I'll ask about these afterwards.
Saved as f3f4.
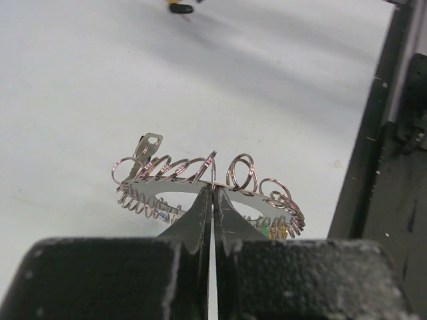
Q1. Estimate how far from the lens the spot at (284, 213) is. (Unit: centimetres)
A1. 19.8 centimetres

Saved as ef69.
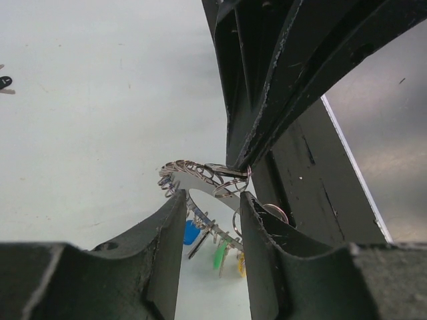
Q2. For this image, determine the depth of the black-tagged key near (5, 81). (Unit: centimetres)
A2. 43.8 centimetres

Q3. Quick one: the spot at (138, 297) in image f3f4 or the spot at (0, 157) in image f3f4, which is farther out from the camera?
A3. the spot at (0, 157) in image f3f4

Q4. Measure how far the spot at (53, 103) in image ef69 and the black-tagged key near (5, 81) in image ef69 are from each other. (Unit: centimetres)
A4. 9.6 centimetres

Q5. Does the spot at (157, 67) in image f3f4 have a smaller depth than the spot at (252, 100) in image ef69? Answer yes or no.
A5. no

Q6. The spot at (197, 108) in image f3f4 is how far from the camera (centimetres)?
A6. 41.9 centimetres

